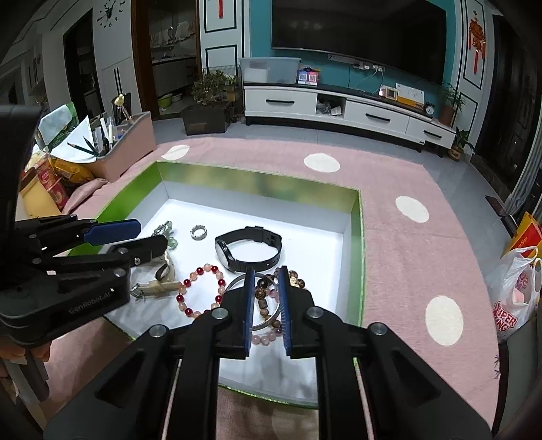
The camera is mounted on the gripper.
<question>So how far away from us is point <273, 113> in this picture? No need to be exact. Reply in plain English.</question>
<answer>Point <273, 113> lies at roughly 158 cm from the camera.</answer>
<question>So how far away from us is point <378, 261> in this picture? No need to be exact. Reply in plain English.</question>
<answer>Point <378, 261> lies at roughly 23 cm from the camera.</answer>
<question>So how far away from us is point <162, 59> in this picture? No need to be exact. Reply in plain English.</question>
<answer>Point <162, 59> lies at roughly 203 cm from the camera.</answer>
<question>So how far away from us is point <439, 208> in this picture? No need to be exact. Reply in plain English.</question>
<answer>Point <439, 208> lies at roughly 30 cm from the camera.</answer>
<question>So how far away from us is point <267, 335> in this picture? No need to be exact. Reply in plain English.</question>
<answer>Point <267, 335> lies at roughly 17 cm from the camera.</answer>
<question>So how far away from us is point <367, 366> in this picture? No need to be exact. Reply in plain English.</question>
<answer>Point <367, 366> lies at roughly 6 cm from the camera.</answer>
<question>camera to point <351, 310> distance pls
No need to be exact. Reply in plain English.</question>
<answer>The camera sees point <351, 310> at a depth of 14 cm.</answer>
